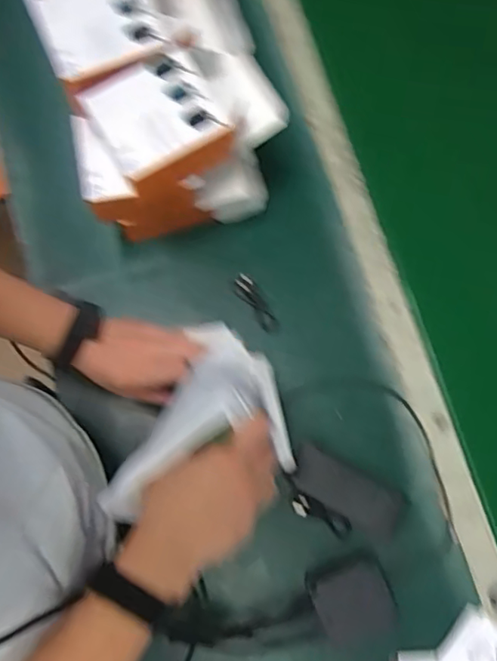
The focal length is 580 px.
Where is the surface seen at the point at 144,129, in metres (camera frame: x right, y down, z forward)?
(-0.096, -0.187, 0.540)

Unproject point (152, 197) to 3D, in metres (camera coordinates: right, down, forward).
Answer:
(-0.100, -0.139, 0.605)

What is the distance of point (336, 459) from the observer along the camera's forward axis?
63.0cm

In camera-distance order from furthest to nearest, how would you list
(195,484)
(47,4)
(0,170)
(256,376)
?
(0,170)
(47,4)
(256,376)
(195,484)

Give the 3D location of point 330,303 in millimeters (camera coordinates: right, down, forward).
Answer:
(101, -33, 707)

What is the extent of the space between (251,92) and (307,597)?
52.9cm

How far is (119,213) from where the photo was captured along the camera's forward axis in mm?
631

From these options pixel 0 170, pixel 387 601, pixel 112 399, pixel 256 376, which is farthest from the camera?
pixel 0 170

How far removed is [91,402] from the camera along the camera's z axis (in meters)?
0.69

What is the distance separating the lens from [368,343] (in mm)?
697

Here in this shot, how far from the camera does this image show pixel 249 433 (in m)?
0.45

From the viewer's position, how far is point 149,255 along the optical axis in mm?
727

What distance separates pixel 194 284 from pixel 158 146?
21.2cm

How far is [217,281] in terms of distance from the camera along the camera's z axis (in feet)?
2.34

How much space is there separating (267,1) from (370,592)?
2.518ft

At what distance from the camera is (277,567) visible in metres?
0.64

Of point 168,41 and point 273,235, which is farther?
point 273,235

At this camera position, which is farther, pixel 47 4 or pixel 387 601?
pixel 387 601

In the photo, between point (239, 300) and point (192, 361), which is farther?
point (239, 300)

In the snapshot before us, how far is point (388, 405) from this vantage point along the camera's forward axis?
26.28 inches

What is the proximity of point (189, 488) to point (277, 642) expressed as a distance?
27.5cm

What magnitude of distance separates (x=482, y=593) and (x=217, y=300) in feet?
1.48

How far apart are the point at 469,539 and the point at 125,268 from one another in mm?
519
